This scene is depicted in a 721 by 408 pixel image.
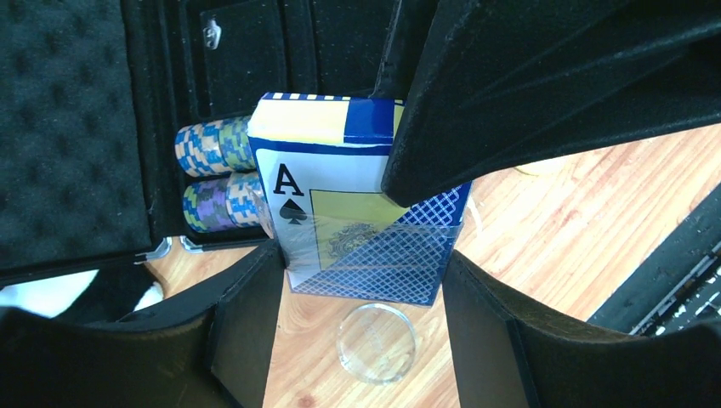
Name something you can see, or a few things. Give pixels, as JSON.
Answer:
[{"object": "clear disc", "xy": [375, 342]}]

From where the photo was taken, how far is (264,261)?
11.8 centimetres

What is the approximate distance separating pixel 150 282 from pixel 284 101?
0.282m

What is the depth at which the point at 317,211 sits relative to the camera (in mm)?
117

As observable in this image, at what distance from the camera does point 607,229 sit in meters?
0.262

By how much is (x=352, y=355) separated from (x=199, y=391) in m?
0.239

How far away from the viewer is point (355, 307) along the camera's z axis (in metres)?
0.296

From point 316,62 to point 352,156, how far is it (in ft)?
0.695

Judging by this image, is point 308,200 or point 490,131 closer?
point 490,131

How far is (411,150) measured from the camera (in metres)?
0.087

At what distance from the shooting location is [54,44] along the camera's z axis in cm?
24.4

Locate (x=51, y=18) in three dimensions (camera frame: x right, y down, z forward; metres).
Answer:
(-0.212, -0.127, 0.244)

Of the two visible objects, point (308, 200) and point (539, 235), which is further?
point (539, 235)

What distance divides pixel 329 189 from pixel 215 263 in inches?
9.66

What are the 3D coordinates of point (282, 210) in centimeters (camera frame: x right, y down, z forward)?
(-2.7, 0.1, 11.8)

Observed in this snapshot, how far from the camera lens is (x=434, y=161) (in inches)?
3.53

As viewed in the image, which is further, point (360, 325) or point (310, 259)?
point (360, 325)

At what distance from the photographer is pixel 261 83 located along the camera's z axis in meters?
0.295
